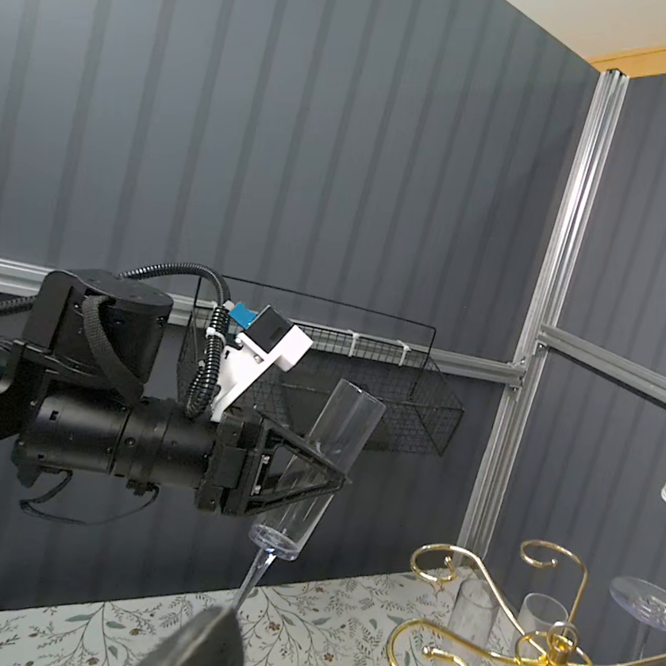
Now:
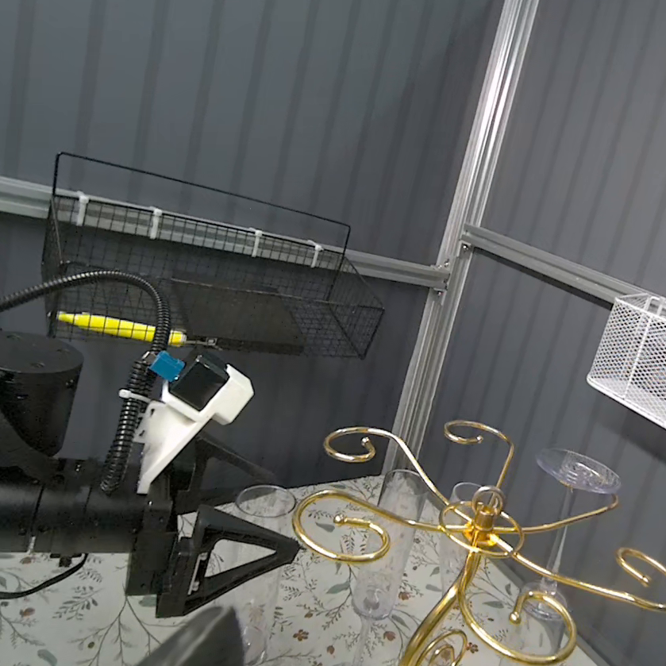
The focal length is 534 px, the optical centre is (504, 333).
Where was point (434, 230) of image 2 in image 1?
[512, 329]
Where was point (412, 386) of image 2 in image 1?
[484, 481]
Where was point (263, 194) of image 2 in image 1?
[361, 301]
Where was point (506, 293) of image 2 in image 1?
[579, 394]
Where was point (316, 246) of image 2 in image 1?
[404, 346]
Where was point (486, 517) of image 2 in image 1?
[560, 653]
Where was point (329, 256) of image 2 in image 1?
[415, 355]
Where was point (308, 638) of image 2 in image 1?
out of view
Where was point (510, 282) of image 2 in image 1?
[584, 384]
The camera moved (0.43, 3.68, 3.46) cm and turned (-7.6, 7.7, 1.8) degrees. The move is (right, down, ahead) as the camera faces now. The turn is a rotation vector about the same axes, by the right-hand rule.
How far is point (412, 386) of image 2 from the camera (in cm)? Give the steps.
Same point in image 1: (484, 481)
Lens distortion: small, but non-square pixels can throw off triangulation
Estimated depth: about 106.2 cm
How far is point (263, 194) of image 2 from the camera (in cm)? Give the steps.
Same point in image 1: (361, 301)
Lens distortion: small, but non-square pixels can throw off triangulation
Estimated depth: about 76.7 cm
